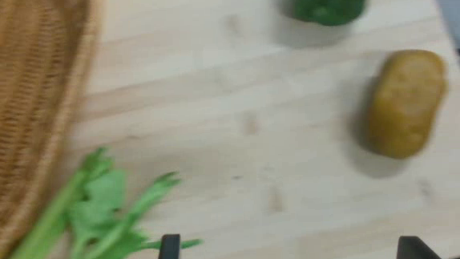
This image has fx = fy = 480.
the on-screen vertical direction for getting the celery to the basket at (13, 129) is up
Left/right direction to push the board at (269, 129) to the celery: left.
If the robot picked up the celery, it would carry it to the basket at (13, 129) by moving it to the left in the frame.
The way the celery must go, vertically in the frame, to land at the board at (269, 129) is up.
Moving the brown potato over to the board at (269, 129) requires a horizontal shift in the frame to the left.
